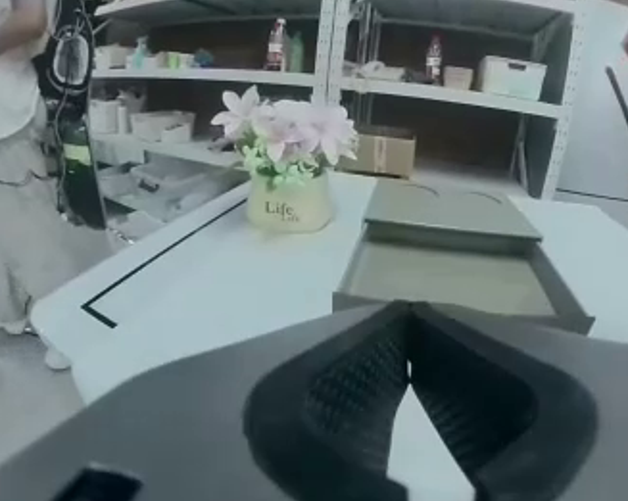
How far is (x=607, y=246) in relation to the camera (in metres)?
0.35

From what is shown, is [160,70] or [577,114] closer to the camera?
[577,114]

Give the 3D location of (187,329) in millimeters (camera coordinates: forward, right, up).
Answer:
(274, -114, -73)

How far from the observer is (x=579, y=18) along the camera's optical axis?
52.3 centimetres

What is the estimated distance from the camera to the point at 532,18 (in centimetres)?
71.3

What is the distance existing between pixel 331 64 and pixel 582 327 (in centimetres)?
118.4

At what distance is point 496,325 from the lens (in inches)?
3.18

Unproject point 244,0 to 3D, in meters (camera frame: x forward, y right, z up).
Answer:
(1.232, -0.468, 1.289)

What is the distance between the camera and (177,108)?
2240mm

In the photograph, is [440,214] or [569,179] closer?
[440,214]

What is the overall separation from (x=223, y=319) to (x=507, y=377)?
25.9 cm

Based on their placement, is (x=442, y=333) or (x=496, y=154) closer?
(x=442, y=333)

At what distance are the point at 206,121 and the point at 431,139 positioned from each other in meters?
1.72

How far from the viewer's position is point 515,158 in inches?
52.27

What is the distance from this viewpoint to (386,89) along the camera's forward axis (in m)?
0.98

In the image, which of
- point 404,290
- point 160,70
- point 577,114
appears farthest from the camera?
point 160,70

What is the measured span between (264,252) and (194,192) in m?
1.50

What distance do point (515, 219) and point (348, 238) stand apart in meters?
0.24

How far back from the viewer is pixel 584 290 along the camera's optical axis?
0.903ft

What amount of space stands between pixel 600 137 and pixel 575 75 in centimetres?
31.1

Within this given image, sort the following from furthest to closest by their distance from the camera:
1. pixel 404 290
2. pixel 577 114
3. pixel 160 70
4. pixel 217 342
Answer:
pixel 160 70 > pixel 577 114 > pixel 404 290 > pixel 217 342

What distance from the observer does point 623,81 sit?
0.59 m

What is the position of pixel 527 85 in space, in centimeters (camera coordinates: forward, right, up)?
(76.0, 78.1, 59.0)
